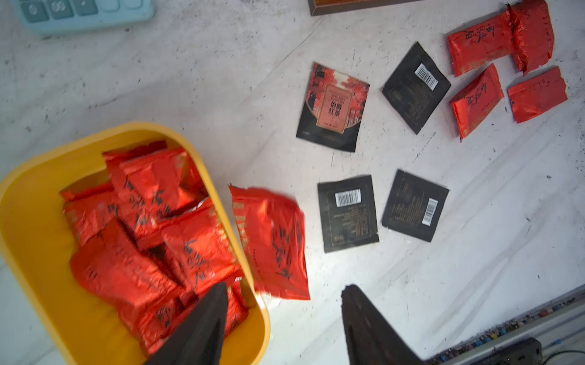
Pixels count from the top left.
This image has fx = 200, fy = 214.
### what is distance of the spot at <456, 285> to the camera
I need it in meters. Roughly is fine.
roughly 0.32 m

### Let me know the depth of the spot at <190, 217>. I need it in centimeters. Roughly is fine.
roughly 20 cm

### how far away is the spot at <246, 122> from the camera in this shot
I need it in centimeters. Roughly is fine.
roughly 25 cm

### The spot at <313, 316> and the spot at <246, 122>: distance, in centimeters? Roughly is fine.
roughly 26 cm

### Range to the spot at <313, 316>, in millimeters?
roughly 282 mm

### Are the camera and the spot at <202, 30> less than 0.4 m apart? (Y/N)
Y

